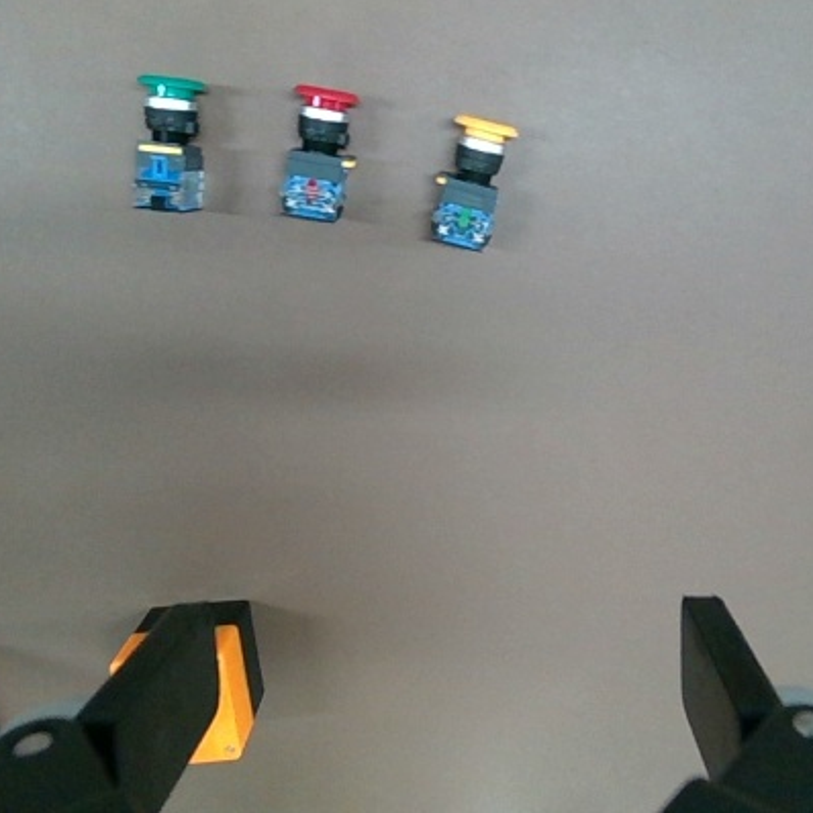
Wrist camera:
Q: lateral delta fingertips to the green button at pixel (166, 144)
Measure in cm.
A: Left by 18.1 centimetres
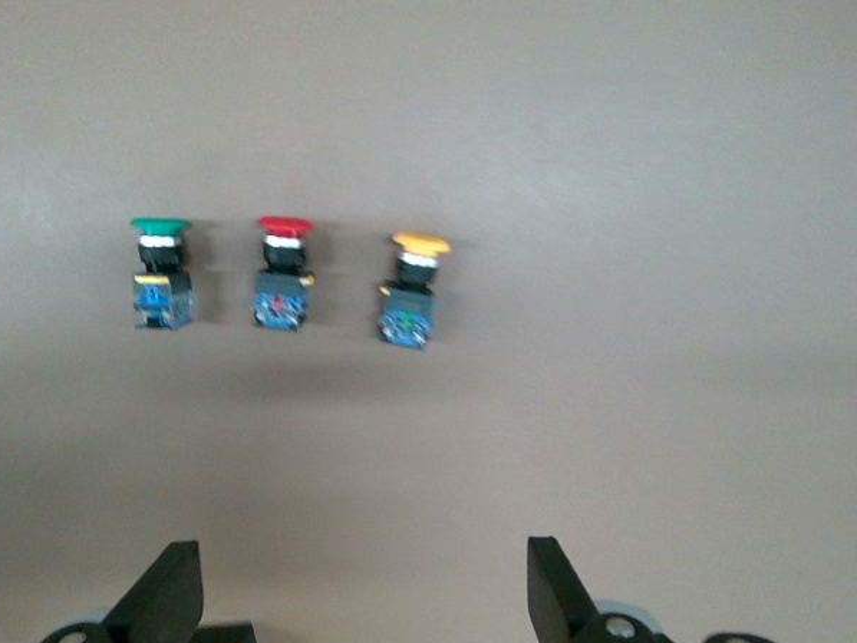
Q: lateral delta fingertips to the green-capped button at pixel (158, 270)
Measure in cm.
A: Left by 15.8 centimetres
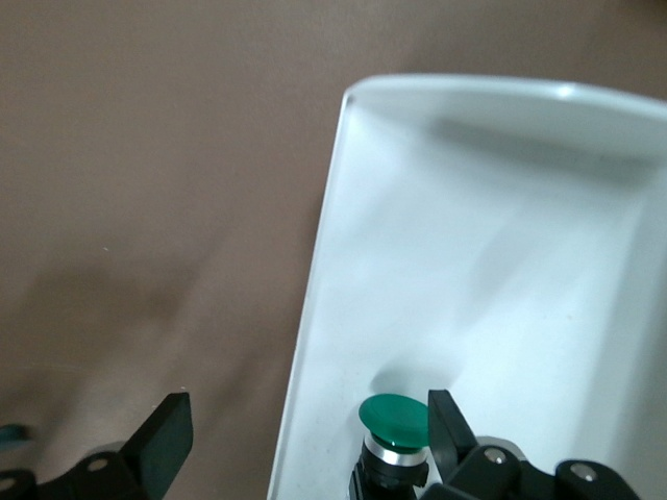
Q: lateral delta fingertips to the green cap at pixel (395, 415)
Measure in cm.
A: Right by 3.8 centimetres
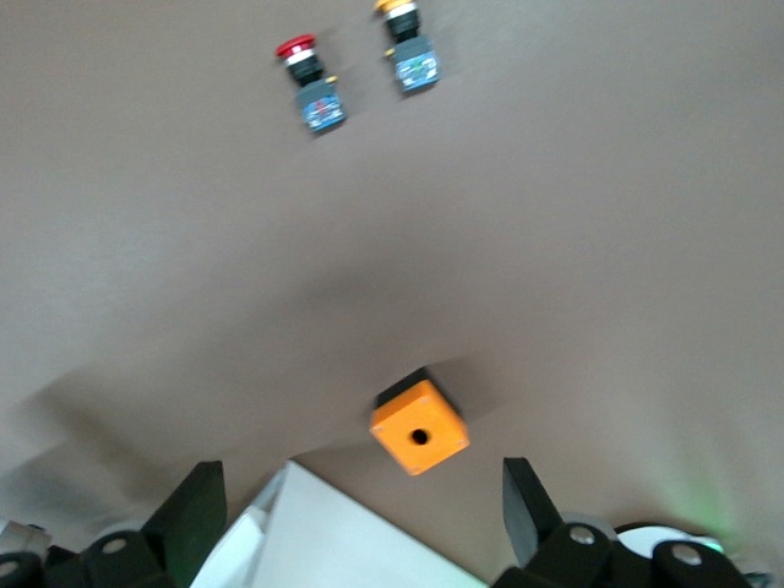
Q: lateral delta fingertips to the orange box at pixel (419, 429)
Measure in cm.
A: Right by 4.1 centimetres
